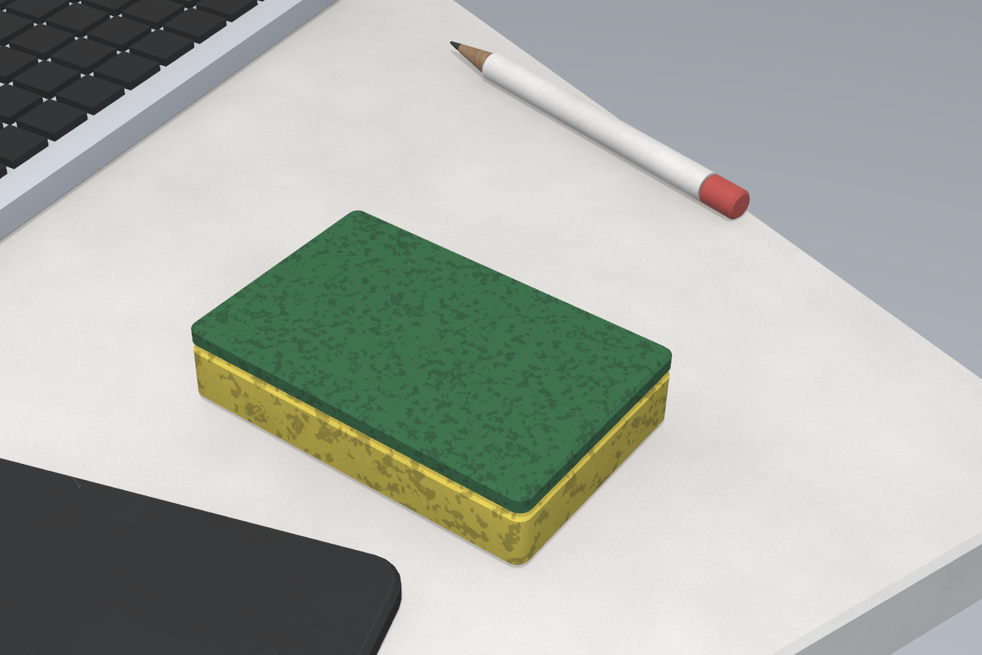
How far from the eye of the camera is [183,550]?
15.28 inches

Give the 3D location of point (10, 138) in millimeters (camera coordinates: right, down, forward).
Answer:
(-154, -61, 514)

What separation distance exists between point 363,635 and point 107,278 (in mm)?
169

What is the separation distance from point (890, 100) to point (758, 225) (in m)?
1.49

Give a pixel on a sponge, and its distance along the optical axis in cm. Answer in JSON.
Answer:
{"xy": [435, 381], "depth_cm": 41.3}

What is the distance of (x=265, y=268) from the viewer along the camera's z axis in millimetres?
491

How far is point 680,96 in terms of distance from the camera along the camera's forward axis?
1924 millimetres

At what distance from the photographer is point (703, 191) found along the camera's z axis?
0.52m

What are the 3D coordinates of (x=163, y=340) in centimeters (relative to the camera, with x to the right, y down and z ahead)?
(-9.5, 0.4, 46.3)

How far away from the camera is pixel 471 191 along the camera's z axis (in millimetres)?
527

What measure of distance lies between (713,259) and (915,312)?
3.808 feet

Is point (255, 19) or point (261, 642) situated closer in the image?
point (261, 642)

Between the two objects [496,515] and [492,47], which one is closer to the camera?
[496,515]

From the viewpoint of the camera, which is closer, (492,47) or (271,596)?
(271,596)

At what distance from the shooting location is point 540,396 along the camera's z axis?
41.0 centimetres

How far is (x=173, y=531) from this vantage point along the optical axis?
0.39 meters

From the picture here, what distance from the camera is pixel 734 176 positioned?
1.79 meters

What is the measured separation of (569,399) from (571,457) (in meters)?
0.02
